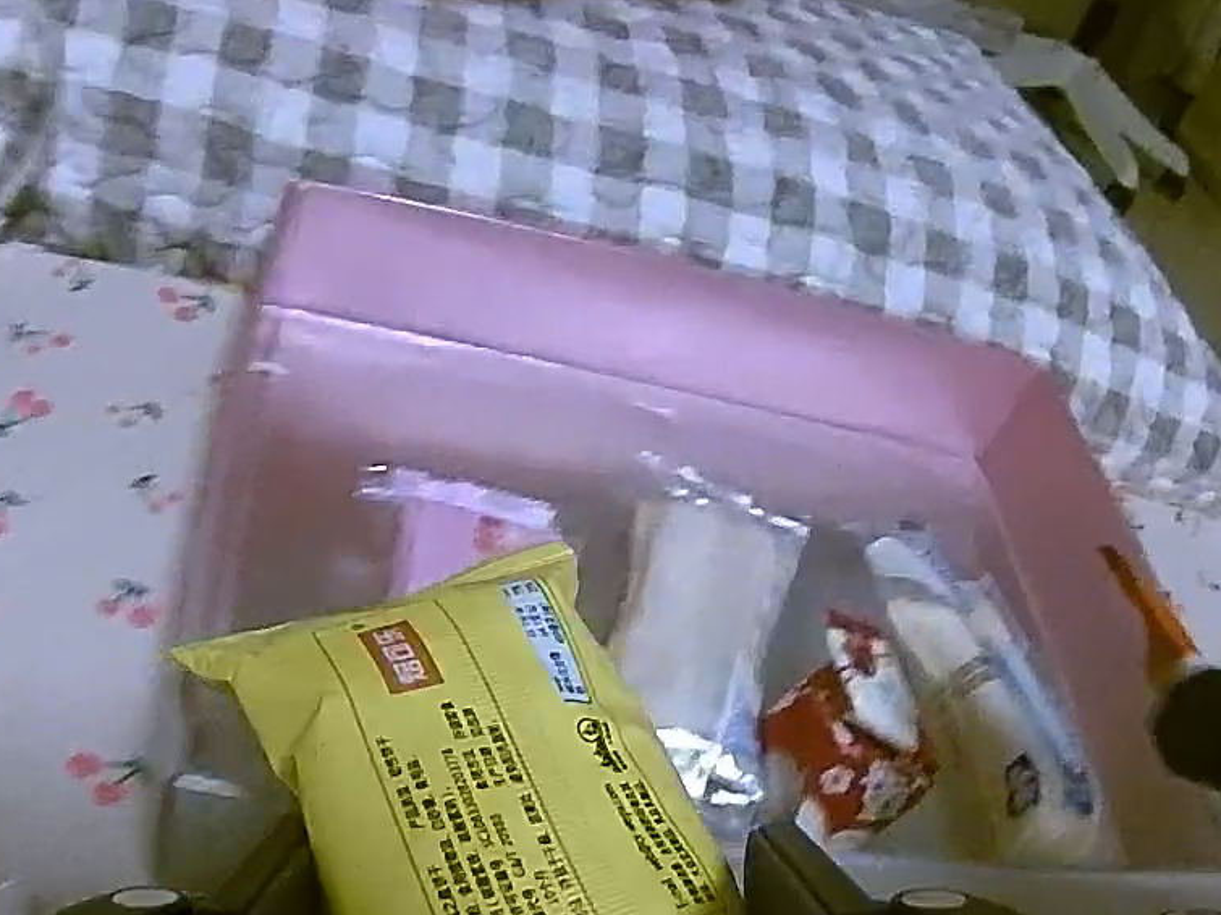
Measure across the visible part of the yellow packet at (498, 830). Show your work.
True span ≈ 4.6 cm
Opposite edges: (326, 893), (671, 767)
Span in pixels = √((671 − 326)² + (893 − 767)²) = 367 px
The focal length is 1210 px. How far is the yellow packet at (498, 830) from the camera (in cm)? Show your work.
Distance from the camera = focal length × true span ÷ span in pixels = 1210 × 4.6 ÷ 367 = 15.2 cm
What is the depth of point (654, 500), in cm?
33.9
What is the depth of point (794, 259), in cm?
38.3
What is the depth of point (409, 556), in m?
0.256
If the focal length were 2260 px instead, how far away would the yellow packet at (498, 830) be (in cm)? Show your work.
Distance from the camera = focal length × true span ÷ span in pixels = 2260 × 4.6 ÷ 367 = 28.3 cm
